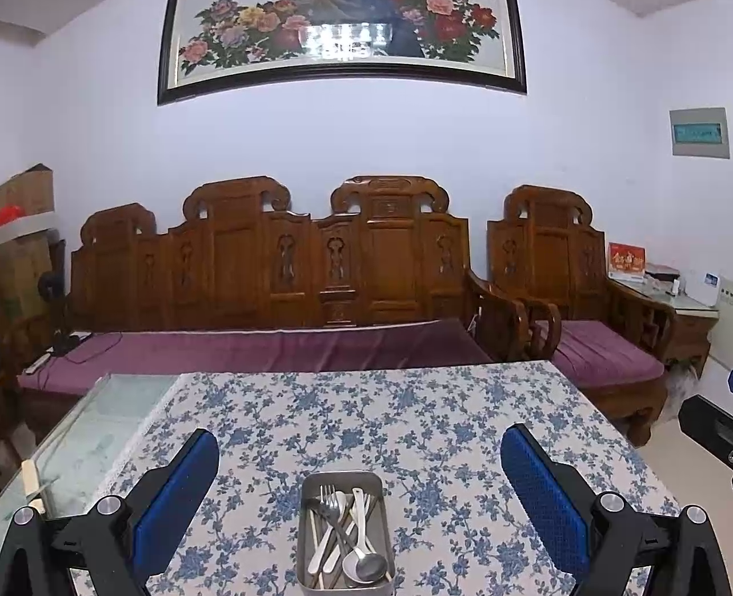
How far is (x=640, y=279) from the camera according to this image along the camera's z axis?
1.520 meters

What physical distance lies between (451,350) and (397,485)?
78.2 cm

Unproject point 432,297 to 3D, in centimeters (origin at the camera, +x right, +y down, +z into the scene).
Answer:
(29.3, -0.5, 155.2)

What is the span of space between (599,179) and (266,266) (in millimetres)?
1771

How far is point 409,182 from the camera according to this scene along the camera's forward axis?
1.511 metres

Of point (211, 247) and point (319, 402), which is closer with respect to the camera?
point (319, 402)

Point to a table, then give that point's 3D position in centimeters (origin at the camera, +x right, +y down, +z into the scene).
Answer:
[466, 447], at (19.6, 28.6, 61.7)

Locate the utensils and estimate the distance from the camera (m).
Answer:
[344, 537], 0.414 m

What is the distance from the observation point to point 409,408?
75.4 centimetres

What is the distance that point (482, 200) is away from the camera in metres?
1.554

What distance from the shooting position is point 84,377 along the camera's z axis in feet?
3.358

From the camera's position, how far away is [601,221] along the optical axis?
1.555 meters

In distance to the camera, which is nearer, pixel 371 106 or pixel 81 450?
pixel 81 450

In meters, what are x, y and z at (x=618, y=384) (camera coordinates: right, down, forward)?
(0.929, 0.293, 1.018)

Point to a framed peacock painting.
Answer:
(344,17)

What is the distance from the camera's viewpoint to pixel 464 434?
65.6 centimetres

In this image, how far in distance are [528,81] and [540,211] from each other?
2.280 feet

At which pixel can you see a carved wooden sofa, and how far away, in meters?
(303,280), 1.528 meters

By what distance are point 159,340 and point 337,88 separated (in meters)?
1.399

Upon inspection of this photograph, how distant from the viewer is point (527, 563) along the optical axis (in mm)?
352

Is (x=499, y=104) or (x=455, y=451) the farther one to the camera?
(x=499, y=104)
